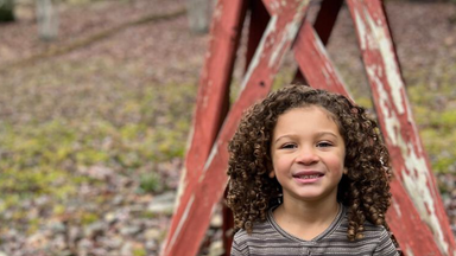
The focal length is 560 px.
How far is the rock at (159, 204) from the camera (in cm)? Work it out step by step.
Endpoints: (147, 205), (174, 205)
Physical size ≈ 25.9 cm
Size in pixels = 174 - 147 = 27 px
Distance from the camera = focal length · physical size / size in pixels = 560 · 25.9 / 27 = 537.2 cm
